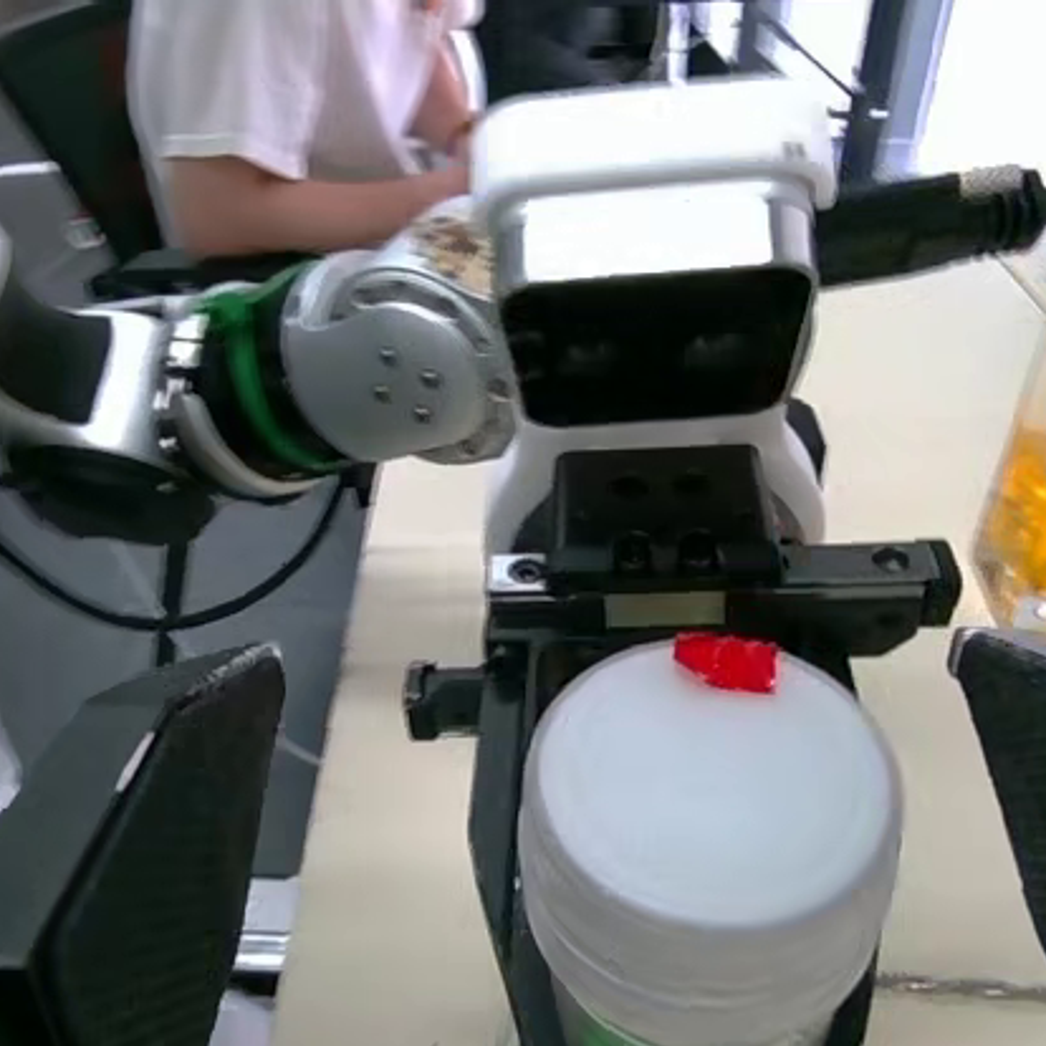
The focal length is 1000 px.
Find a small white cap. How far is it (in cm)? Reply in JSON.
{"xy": [711, 832], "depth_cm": 8.8}
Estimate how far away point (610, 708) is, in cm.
9.8
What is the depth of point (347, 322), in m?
0.245
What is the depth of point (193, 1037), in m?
0.076
